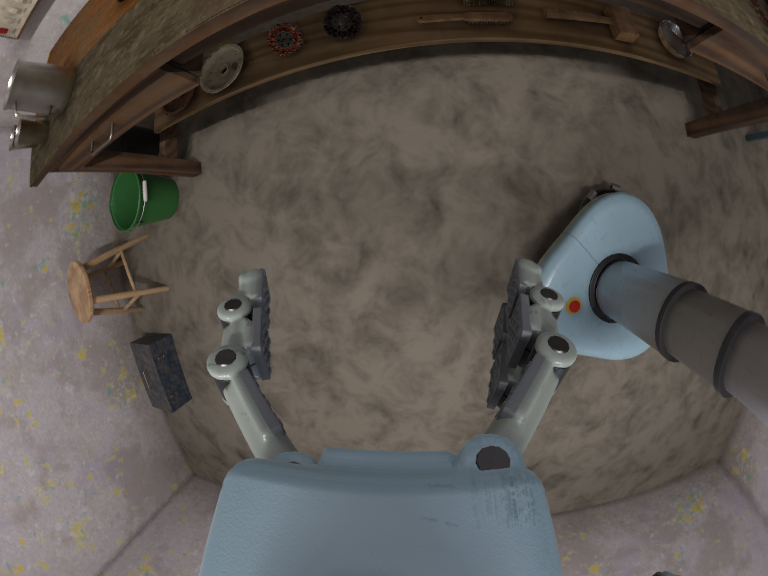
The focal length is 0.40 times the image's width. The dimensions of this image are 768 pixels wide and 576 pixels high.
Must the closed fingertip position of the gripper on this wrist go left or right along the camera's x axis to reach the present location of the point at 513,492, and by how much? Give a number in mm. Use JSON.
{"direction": "right", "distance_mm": 23}

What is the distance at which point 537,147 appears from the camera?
2.791 feet

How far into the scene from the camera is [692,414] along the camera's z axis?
0.897 m

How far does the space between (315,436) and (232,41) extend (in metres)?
1.763

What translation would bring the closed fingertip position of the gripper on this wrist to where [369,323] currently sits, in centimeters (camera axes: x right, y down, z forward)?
(-5.4, 12.9, 95.6)

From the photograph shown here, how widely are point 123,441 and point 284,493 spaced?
6.871 feet

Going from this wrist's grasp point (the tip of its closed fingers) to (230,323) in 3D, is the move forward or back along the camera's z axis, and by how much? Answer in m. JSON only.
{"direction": "back", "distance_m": 0.038}

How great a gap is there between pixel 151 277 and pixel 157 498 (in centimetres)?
147.7

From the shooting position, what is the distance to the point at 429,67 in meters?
0.852

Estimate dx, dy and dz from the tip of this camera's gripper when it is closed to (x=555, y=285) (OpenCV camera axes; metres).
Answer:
(0.443, -0.007, 0.555)

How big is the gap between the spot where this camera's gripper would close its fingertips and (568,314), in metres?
0.752

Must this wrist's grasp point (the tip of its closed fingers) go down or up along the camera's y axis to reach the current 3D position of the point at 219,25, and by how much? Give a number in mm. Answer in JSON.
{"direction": "up", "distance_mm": 347}

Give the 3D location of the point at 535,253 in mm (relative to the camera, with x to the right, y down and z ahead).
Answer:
(512, -117, 934)

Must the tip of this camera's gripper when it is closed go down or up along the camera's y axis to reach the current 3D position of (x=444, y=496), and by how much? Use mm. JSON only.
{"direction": "down", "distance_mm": 37}

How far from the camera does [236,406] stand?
80 millimetres

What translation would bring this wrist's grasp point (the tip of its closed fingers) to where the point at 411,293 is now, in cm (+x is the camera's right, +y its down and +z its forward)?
(9.4, 1.8, 90.1)

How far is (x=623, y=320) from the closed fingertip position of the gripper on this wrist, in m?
0.679

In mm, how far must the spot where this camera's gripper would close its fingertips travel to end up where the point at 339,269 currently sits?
947

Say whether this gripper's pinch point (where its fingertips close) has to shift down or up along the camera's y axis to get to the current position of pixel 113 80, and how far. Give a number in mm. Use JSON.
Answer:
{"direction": "up", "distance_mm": 349}

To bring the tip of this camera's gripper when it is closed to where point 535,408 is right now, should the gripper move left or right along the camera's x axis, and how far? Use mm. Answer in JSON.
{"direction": "right", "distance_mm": 38}
